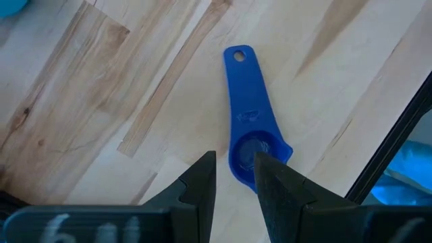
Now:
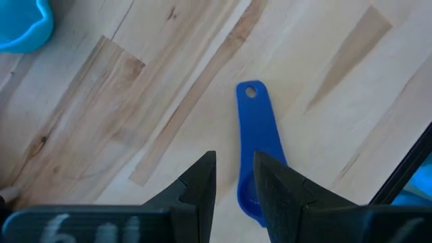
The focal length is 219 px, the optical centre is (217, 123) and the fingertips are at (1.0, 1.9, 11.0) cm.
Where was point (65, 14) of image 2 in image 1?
out of view
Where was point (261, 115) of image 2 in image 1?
[250, 79]
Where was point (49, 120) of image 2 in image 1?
[32, 90]
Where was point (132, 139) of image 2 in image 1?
[119, 109]
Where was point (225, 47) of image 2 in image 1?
[211, 11]
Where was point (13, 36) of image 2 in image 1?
out of view
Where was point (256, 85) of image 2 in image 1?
[245, 49]
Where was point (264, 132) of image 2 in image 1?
[254, 96]
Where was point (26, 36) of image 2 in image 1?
out of view
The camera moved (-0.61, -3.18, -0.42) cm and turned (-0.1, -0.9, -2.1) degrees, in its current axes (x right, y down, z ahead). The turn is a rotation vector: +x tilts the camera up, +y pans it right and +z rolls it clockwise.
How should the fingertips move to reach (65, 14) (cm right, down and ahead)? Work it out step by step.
In image 1: out of view, so can't triangulate
Depth by eye ≈ 18.4 cm
Right of the camera = (x - centre x) · depth / focal length = (65 - 217) · 18.4 / 219 = -12.8 cm
Down from the camera = (y - centre y) · depth / focal length = (14 - 123) · 18.4 / 219 = -9.2 cm
Offset = (right, down, depth) - fingertips = (-12.8, -9.2, 18.4) - (1.0, 1.9, 11.0) = (-13.8, -11.1, 7.4) cm
Would closing now pinch that exact spot? no
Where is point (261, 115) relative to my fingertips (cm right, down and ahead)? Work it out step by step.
In image 1: (250, 79)
Lens distortion: small
With the camera's turn undone = (250, 79) rotated by (0.1, 0.9, 2.1) degrees = (255, 80)
Disparity in y = 80 - 115 = -35 px
Pixels from centre = 80 - 123 = -43 px
Depth = (focal length · move down - pixels from centre · move ahead) / disparity = (219 · (-3.18) - (-43) · (-0.42)) / (-35) = (-696.42 - 18.06) / (-35) = -714.48 / (-35) = 20.4 cm
Right of the camera = (x - centre x) · depth / focal length = (261 - 217) · 20.4 / 219 = 4.1 cm
Down from the camera = (y - centre y) · depth / focal length = (115 - 123) · 20.4 / 219 = -0.7 cm
Offset = (right, down, depth) - fingertips = (4.1, -0.7, 20.4) - (1.0, 1.9, 11.0) = (3.1, -2.6, 9.4) cm
Would closing now pinch that exact spot? no
